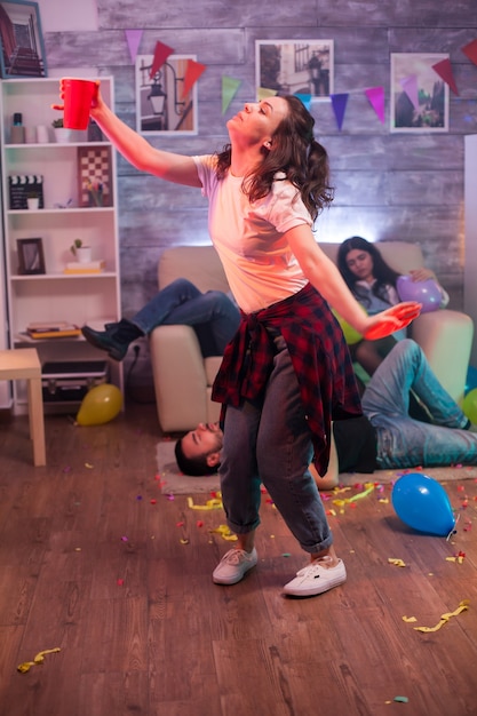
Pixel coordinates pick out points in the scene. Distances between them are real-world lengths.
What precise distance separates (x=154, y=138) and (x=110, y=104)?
36 cm

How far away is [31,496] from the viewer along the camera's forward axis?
3.67 metres

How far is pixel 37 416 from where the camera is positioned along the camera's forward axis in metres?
4.07

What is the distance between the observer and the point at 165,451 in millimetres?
4297

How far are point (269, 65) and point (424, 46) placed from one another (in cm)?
85

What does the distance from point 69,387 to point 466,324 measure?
6.63ft

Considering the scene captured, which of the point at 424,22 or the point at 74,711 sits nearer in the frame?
the point at 74,711

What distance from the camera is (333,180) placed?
533cm

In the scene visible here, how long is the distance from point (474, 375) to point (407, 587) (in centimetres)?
219

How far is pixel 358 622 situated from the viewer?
251cm

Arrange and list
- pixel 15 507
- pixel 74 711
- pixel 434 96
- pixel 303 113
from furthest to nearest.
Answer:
pixel 434 96 → pixel 15 507 → pixel 303 113 → pixel 74 711

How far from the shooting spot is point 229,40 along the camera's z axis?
17.1 feet

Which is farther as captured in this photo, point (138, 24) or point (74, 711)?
point (138, 24)

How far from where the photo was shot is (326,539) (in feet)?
8.92

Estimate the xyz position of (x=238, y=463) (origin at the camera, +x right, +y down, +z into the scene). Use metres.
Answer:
(0.00, 0.28, 2.59)

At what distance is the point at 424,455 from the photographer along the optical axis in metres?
3.88

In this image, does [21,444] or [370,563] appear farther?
[21,444]

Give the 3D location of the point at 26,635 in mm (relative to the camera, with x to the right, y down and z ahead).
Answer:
(-530, 695, 2461)

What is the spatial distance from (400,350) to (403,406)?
0.22m

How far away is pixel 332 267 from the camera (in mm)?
2307

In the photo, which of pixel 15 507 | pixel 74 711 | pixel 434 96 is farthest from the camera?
pixel 434 96

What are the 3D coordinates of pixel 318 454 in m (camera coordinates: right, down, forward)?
(0.21, 0.25, 2.52)

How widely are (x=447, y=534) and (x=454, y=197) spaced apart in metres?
2.75
